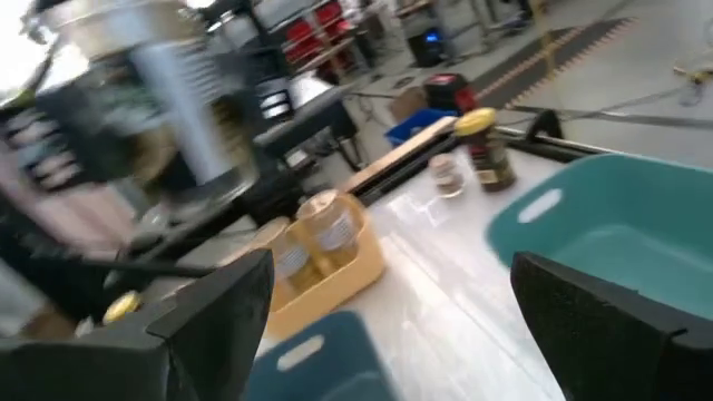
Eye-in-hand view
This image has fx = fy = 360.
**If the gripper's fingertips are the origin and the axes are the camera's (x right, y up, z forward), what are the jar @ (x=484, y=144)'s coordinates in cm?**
(14.8, 9.5, 36.0)

